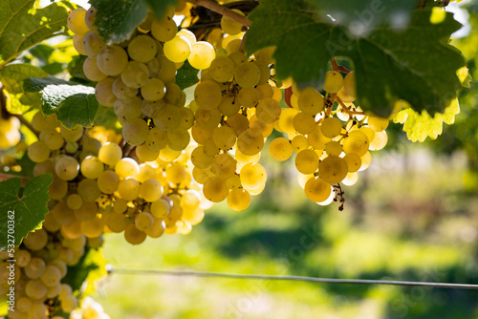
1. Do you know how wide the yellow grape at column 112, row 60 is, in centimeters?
1.5 cm
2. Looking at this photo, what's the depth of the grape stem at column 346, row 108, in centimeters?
36.5 cm
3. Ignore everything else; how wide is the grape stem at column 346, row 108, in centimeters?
0.3 cm
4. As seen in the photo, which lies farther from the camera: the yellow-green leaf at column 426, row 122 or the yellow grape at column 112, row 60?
The yellow-green leaf
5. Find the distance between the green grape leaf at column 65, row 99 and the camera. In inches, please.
15.0 in
